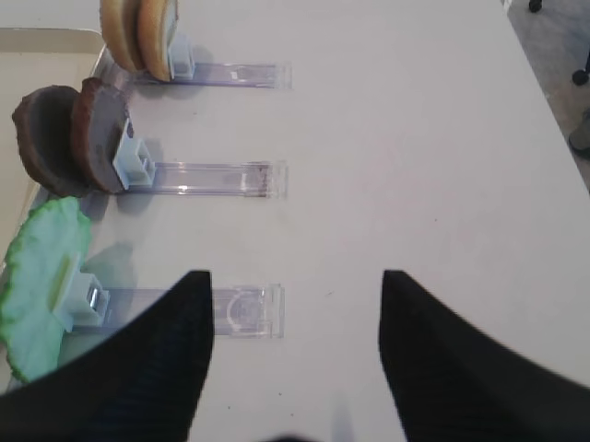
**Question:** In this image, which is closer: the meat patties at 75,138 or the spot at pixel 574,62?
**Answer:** The meat patties at 75,138

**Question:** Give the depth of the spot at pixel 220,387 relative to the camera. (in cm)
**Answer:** 27.7 cm

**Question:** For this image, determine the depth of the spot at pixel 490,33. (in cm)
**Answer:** 52.8 cm

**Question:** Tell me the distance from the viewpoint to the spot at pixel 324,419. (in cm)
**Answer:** 27.1 cm

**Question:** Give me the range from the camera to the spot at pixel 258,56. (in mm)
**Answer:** 476 mm

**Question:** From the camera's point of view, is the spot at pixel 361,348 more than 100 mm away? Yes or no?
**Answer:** Yes

